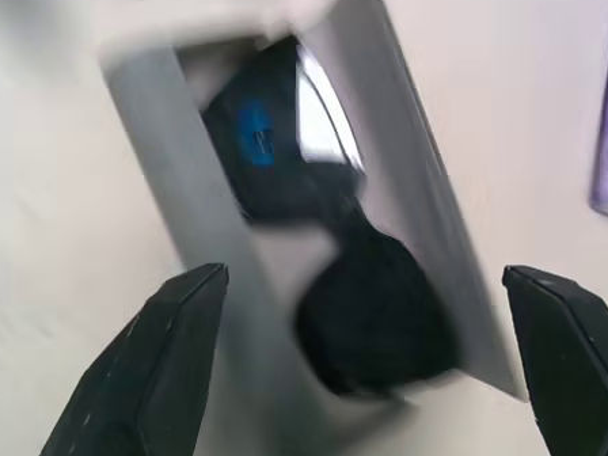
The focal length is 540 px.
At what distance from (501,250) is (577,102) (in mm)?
88

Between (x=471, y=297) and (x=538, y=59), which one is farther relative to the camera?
(x=538, y=59)

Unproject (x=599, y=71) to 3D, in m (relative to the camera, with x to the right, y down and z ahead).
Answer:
(0.149, -0.079, 0.265)

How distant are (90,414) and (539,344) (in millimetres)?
83

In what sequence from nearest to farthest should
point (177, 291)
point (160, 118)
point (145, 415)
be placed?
point (145, 415)
point (177, 291)
point (160, 118)

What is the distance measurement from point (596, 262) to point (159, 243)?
0.21m

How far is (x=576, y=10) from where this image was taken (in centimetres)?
26.3

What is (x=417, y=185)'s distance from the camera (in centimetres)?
18.3

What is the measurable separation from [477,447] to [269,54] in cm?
18.2

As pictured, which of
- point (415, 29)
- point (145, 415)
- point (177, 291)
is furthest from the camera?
point (415, 29)

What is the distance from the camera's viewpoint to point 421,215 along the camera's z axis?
188mm

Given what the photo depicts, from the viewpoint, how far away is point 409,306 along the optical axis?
0.19m

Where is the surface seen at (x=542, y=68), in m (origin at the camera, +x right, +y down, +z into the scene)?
(0.114, -0.076, 0.252)

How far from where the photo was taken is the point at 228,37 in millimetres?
177

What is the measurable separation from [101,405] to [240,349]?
95mm

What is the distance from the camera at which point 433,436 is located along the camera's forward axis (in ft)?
0.72

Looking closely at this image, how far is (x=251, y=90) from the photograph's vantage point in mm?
183

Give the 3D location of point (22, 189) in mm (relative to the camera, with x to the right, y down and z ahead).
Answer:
(-89, -12, 170)

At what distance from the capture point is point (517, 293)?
0.382 feet

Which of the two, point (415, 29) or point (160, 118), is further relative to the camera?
point (415, 29)

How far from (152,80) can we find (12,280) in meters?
0.08

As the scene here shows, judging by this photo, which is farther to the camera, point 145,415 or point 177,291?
point 177,291

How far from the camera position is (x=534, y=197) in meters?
0.25
